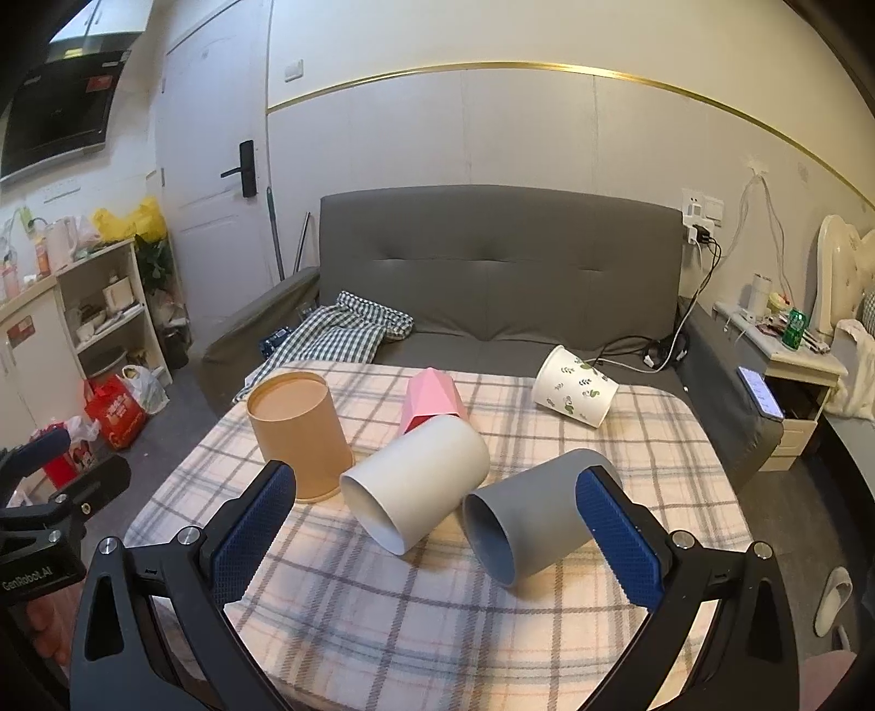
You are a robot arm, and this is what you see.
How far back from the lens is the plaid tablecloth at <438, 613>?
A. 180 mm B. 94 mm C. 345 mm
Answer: A.
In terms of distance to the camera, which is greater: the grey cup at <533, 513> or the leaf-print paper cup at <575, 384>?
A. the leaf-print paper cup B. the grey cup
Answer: A.
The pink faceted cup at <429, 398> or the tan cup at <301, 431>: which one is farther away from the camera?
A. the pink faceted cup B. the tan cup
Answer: A.
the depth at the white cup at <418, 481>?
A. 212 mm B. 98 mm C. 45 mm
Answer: A.
